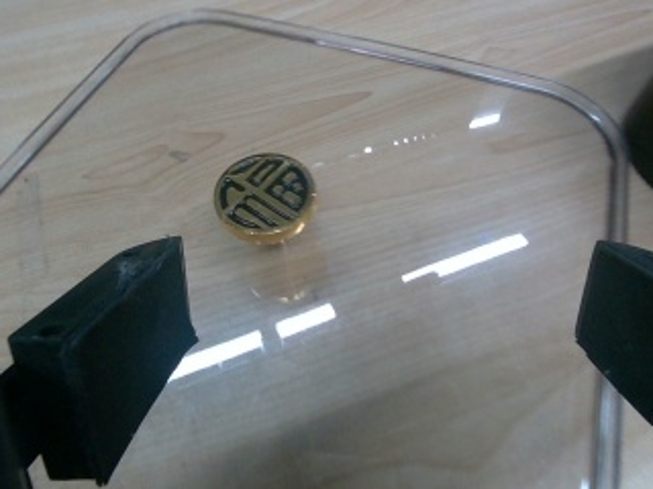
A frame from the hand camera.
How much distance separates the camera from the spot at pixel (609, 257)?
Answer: I'd say 8.4 cm.
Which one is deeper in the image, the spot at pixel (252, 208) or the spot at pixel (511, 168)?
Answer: It would be the spot at pixel (511, 168).
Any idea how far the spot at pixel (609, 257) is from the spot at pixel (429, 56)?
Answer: I'd say 17.5 cm.
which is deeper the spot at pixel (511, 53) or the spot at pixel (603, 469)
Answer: Farther: the spot at pixel (511, 53)
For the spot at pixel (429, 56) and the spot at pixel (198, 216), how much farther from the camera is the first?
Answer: Just about 4.7 cm.
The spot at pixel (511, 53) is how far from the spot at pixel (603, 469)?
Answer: My estimate is 19.4 cm.
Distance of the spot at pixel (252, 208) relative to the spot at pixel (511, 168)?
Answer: Roughly 11.5 cm.
